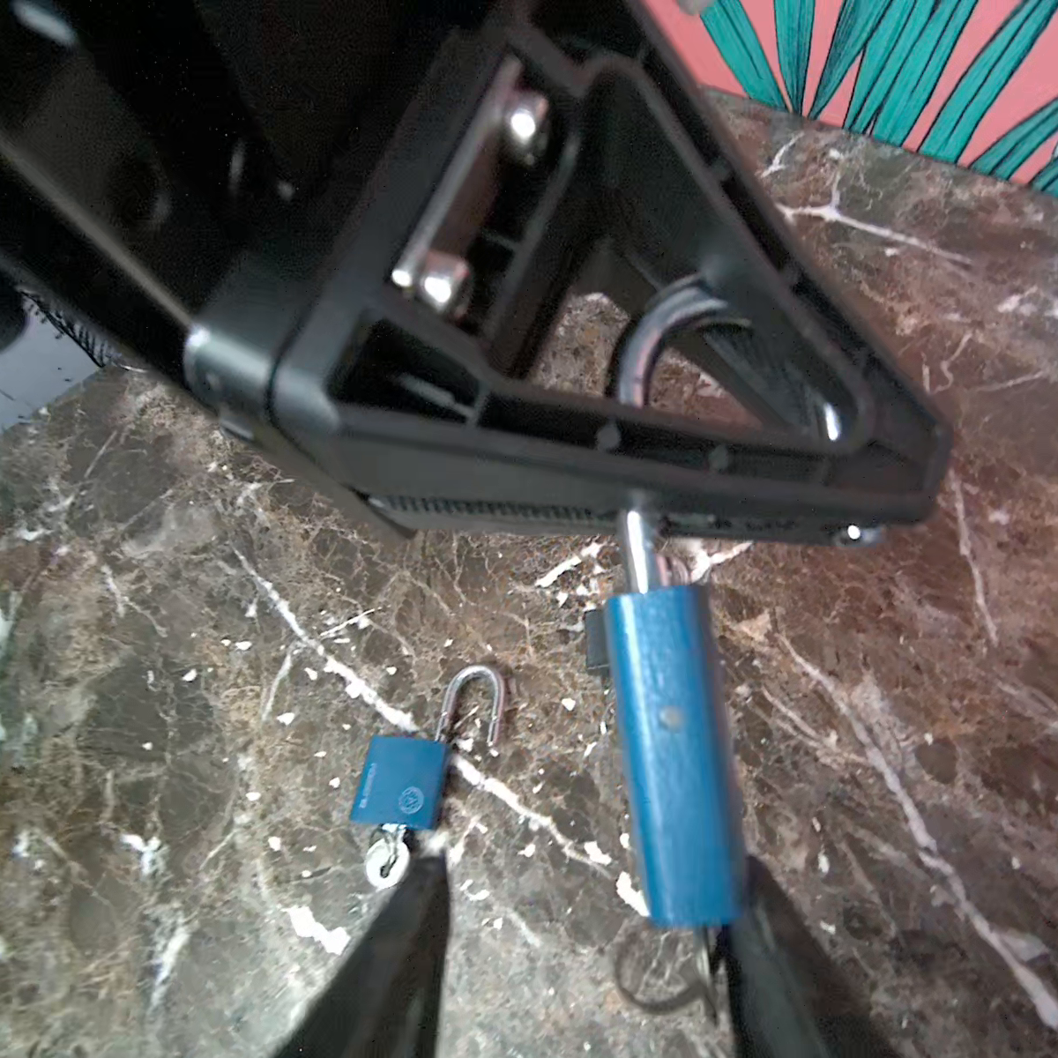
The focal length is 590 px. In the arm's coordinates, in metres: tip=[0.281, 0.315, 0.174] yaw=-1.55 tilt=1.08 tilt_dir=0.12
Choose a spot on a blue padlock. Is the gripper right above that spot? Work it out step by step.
Blue padlock: pixel (672, 761)
Going straight down, the gripper lands at: (651, 944)
Gap right in the picture ≈ 0.018 m
Gap up in the picture ≈ 0.010 m
Picture right, in the arm's axes = (cos(yaw), sin(yaw)) = (cos(-1.55), sin(-1.55)) = (0.021, -1.000)
Picture up, in the arm's axes = (-sin(yaw), cos(yaw)) = (1.000, 0.021)
Move = gap right × picture right + gap up × picture up = 0.018 × (0.021, -1.000) + 0.010 × (1.000, 0.021) = (0.010, -0.018) m
Target = tip + move = (0.281, 0.315) + (0.010, -0.018) = (0.291, 0.297) m
Distance to move = √(0.010² + (-0.018)²) = 0.021 m
Lined up (within 0.02 m)? 0.021 ≥ 0.02, so no
